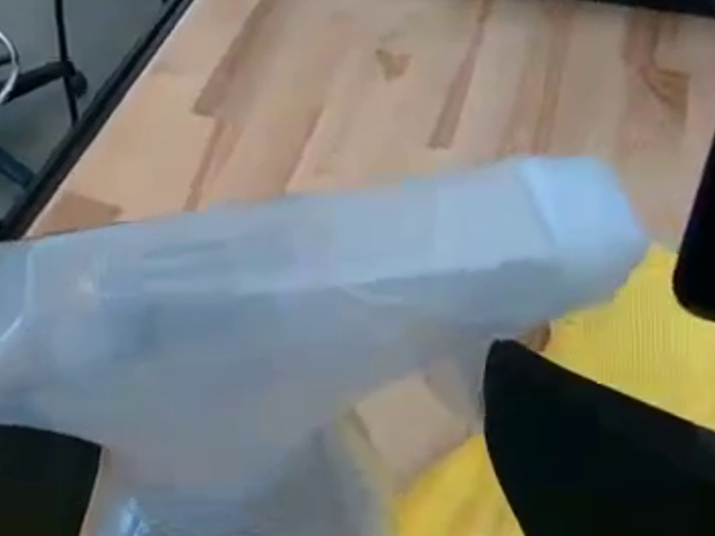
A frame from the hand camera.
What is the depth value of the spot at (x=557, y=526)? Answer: The camera is 3.6 inches from the spot at (x=557, y=526).
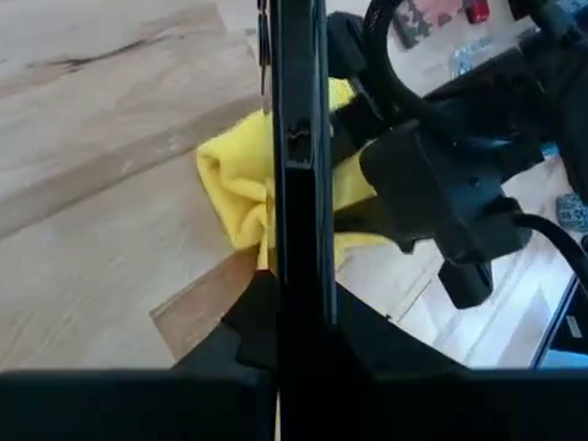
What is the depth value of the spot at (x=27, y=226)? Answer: The camera is 7.4 inches from the spot at (x=27, y=226).
